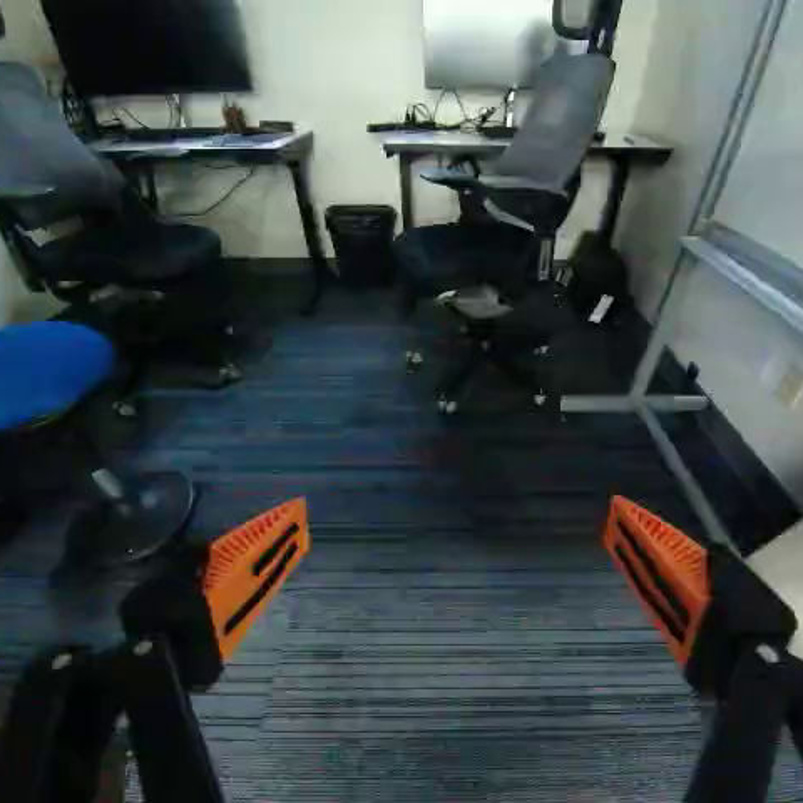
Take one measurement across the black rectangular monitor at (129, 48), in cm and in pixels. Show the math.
Physical size ≈ 82.3 cm
Edges: (59, 48), (245, 48)
Apparent size = 245 - 59 = 186 px
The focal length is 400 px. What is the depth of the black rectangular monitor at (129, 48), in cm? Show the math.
Depth = focal length * physical size / apparent size = 400 * 82.3 / 186 = 177.0 cm
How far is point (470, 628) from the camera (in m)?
0.962
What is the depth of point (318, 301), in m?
2.228
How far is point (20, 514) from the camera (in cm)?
114.9
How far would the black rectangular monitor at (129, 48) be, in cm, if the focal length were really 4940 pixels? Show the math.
Depth = focal length * physical size / apparent size = 4940 * 82.3 / 186 = 2185.8 cm
